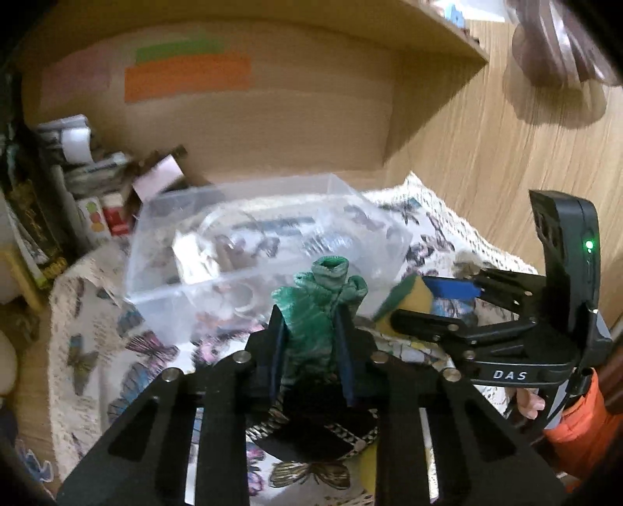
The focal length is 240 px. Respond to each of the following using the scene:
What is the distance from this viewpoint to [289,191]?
12.67 inches

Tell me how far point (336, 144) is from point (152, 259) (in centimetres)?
39.3

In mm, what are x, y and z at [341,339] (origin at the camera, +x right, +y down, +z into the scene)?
(12, 36, 94)

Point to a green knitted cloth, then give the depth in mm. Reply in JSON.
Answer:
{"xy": [317, 311], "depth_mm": 113}

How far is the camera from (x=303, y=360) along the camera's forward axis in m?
0.108

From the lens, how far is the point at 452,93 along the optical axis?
1.010ft

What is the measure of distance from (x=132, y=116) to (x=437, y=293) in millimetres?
465

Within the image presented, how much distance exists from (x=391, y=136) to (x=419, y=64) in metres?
0.188

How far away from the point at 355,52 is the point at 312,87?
121 mm

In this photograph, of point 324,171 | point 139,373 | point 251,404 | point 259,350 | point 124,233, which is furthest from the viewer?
point 324,171

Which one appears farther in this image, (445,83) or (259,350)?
(445,83)

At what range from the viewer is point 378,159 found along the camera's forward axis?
517 millimetres

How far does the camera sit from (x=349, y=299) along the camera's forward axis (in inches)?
4.96

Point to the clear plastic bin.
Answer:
(268, 241)

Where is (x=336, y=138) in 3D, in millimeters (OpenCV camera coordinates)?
(50, -229, 444)

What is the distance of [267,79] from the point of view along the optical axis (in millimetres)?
317

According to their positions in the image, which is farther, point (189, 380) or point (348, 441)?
point (348, 441)

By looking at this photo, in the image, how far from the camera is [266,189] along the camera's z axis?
30.2 centimetres

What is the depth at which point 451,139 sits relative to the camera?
348 millimetres
